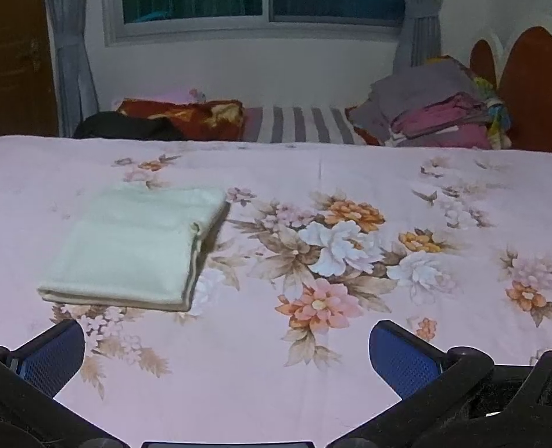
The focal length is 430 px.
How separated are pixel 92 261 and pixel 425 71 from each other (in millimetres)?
1833

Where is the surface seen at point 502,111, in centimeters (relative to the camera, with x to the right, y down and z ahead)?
(97.3, -46.6, 160.9)

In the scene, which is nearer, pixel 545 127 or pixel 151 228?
pixel 151 228

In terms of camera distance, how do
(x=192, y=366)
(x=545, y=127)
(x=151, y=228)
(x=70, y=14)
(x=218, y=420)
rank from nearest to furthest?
1. (x=218, y=420)
2. (x=192, y=366)
3. (x=151, y=228)
4. (x=545, y=127)
5. (x=70, y=14)

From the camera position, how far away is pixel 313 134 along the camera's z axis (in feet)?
6.128

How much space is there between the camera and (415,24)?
1.997 metres

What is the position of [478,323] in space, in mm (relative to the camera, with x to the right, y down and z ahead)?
(232, 111, 444)

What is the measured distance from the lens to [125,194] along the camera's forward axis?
638 mm

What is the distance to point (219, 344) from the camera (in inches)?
16.39

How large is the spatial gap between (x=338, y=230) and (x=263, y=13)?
6.093 feet

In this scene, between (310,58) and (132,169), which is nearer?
(132,169)

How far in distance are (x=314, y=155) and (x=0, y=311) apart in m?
0.648

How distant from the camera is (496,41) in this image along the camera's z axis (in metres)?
1.762

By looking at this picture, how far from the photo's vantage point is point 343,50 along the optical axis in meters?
2.136

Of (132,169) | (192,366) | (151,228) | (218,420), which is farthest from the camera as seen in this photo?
(132,169)

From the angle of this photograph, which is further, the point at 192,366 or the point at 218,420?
the point at 192,366

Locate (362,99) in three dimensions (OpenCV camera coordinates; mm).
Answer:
(478, -670, 2237)

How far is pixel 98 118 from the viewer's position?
1481 millimetres

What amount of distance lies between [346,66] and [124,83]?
3.963 feet

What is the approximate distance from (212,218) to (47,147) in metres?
0.563

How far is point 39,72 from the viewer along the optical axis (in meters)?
2.042

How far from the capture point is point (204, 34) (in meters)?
2.093

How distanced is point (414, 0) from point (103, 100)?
1766 mm
